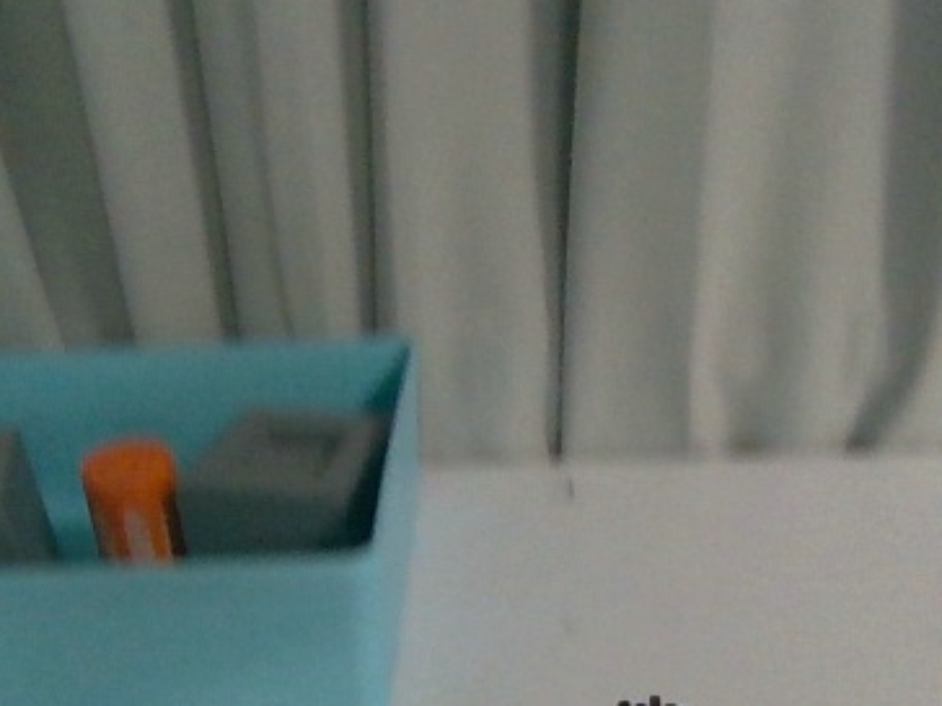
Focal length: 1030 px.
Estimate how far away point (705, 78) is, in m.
0.54
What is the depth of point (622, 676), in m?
0.51
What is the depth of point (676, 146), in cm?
56.5
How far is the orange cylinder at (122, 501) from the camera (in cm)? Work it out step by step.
Physical size ≈ 4.3 cm
Edge pixels: (88, 505), (175, 497)
Size in pixels = √((175 - 88)² + (505 - 497)²) = 87 px
Distance = focal length · physical size / size in pixels = 1030 · 4.3 / 87 = 50.9 cm
